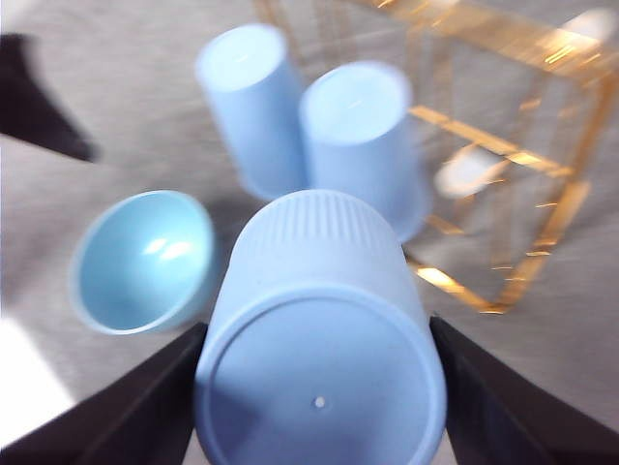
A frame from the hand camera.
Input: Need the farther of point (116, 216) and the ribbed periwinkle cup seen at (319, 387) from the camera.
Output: Checking point (116, 216) against the ribbed periwinkle cup seen at (319, 387), the farther from the camera turns out to be point (116, 216).
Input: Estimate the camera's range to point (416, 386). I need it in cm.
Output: Point (416, 386) sits 9.2cm from the camera.
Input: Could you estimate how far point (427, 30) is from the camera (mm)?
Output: From where the picture was taken, point (427, 30) is about 371mm away.
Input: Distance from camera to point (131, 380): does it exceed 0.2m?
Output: Nope
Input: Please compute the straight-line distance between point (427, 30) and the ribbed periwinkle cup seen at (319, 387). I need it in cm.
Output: Going straight from point (427, 30) to the ribbed periwinkle cup seen at (319, 387) covers 35.7cm.
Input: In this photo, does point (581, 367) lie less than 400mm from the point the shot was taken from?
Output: Yep
